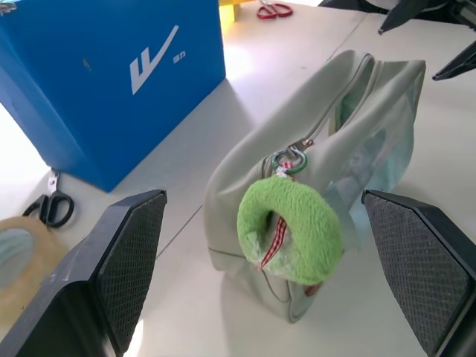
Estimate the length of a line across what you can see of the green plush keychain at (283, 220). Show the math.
Actual size ≈ 6.3 cm
Edges: (262, 179), (315, 283)
Apparent size = sqrt((315 - 262)^2 + (283 - 179)^2) = 117 px
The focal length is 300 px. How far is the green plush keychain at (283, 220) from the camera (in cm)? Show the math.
Depth = focal length * actual size / apparent size = 300 * 6.3 / 117 = 16.2 cm
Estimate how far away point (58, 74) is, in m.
0.282
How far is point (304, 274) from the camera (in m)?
0.148
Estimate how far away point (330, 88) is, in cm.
26.3
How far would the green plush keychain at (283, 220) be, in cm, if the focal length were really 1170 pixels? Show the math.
Depth = focal length * actual size / apparent size = 1170 * 6.3 / 117 = 63.0 cm
